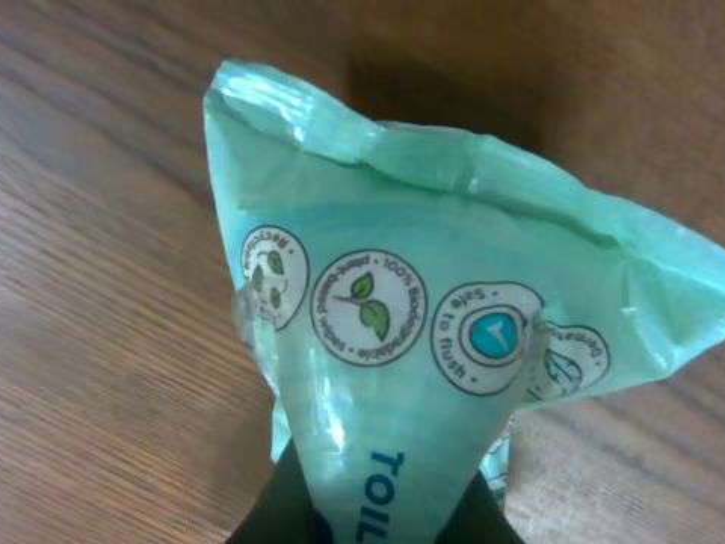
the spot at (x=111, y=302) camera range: 110 mm
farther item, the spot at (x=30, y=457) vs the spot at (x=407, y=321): The spot at (x=30, y=457)
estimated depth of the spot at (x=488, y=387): 69 mm
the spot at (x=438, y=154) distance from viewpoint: 83 mm
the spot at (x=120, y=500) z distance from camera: 124 mm
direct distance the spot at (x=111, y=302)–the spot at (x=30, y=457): 49 mm
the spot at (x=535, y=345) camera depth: 75 mm
